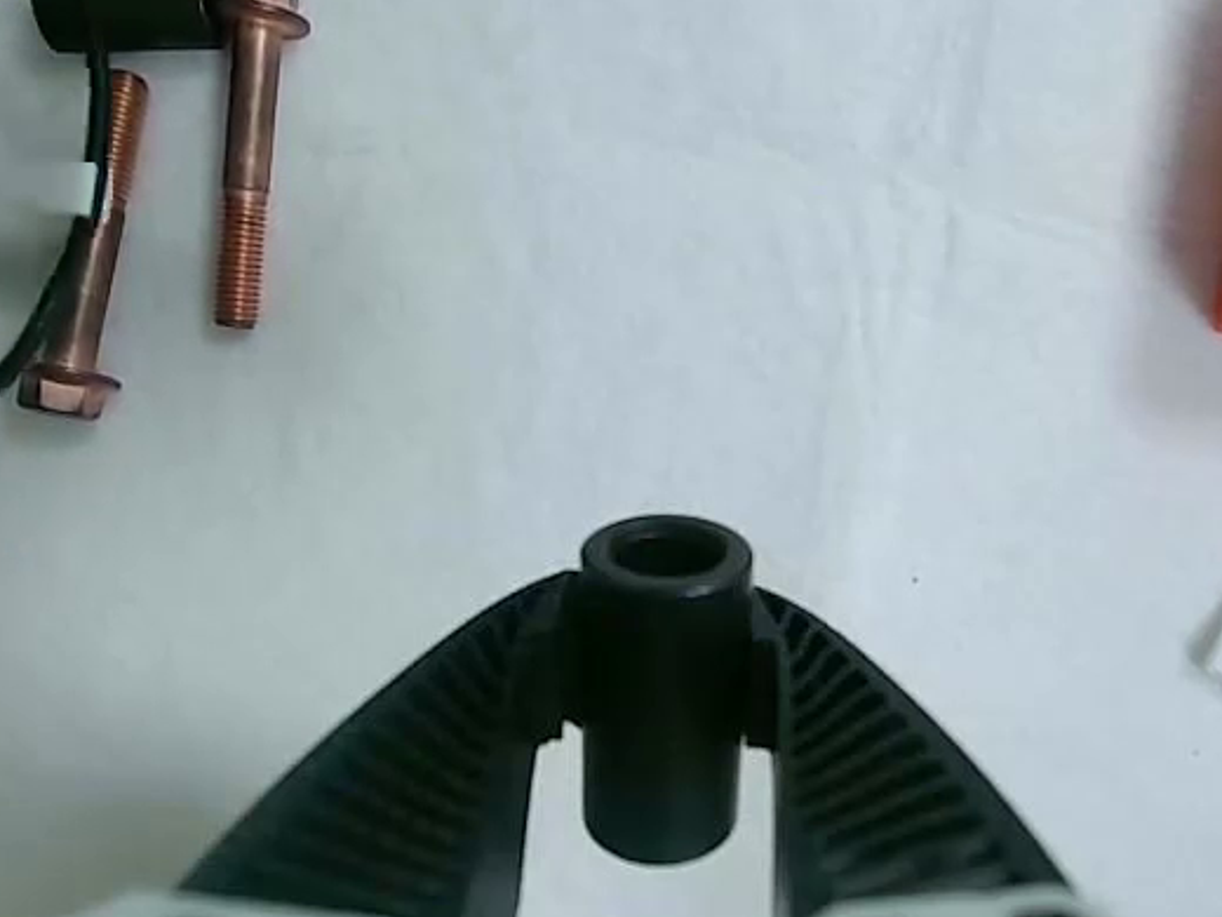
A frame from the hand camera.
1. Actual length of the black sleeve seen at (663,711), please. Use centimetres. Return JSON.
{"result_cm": 4.2}
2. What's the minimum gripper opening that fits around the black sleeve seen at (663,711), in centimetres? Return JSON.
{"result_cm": 2.1}
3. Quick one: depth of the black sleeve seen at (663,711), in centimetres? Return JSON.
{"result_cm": 12.1}
